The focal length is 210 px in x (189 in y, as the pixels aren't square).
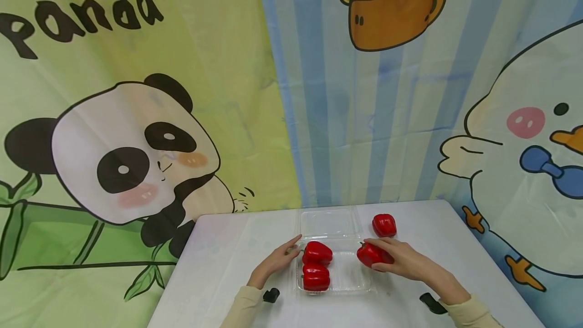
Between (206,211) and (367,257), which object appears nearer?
(367,257)

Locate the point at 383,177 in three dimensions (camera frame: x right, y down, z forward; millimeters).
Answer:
(317, 51, 754)

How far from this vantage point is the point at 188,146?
680mm

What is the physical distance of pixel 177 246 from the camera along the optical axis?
76.7 cm

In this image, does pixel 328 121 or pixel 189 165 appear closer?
pixel 328 121

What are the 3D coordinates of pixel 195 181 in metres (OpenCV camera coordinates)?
(-0.355, 0.068, 0.774)

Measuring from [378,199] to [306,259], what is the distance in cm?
38.8

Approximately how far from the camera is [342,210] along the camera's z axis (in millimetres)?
827

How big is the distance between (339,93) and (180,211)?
0.69 m

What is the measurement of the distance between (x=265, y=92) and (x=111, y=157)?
1.445 ft

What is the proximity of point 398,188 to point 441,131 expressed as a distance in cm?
26.6

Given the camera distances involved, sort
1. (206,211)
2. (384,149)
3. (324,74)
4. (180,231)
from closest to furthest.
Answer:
(324,74) < (384,149) < (180,231) < (206,211)

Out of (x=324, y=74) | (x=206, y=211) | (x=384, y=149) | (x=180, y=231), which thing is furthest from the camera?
(x=206, y=211)

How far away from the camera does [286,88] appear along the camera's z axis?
1.779 ft

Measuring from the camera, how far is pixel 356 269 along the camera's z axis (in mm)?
650

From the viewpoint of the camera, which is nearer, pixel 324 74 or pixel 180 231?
pixel 324 74

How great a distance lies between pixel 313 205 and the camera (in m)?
0.85

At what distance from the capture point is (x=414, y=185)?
79.2cm

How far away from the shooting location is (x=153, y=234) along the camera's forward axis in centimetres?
67.7

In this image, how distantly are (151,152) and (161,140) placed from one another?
0.06m

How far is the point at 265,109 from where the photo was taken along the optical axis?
0.59 meters

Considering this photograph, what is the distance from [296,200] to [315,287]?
0.34 meters

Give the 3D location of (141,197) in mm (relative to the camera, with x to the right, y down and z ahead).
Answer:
(-435, 105, 611)
